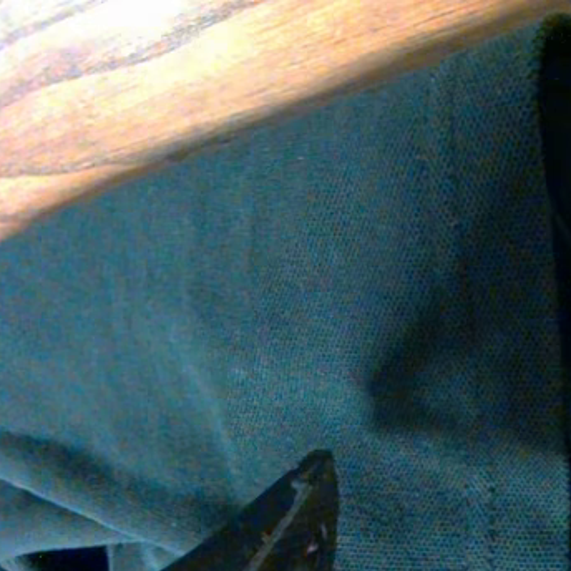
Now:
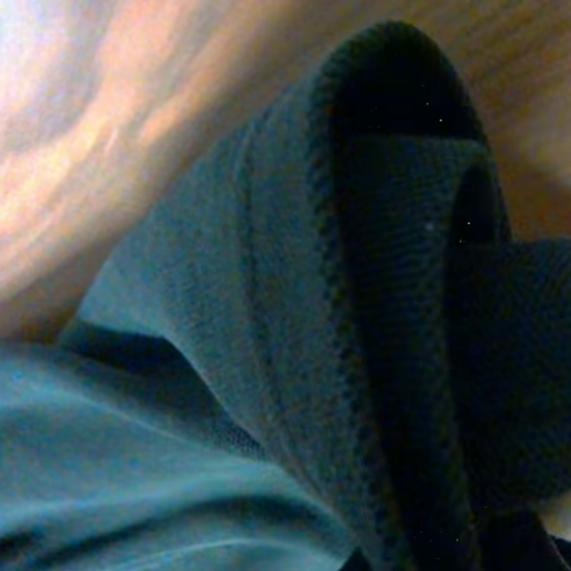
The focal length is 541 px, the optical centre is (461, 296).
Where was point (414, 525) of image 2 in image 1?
on the gripper
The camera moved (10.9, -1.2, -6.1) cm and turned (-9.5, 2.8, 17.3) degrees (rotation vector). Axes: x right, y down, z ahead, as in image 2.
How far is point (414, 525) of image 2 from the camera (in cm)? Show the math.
Same point in image 1: it moves with the camera, so can't triangulate
Estimated depth: about 6.6 cm
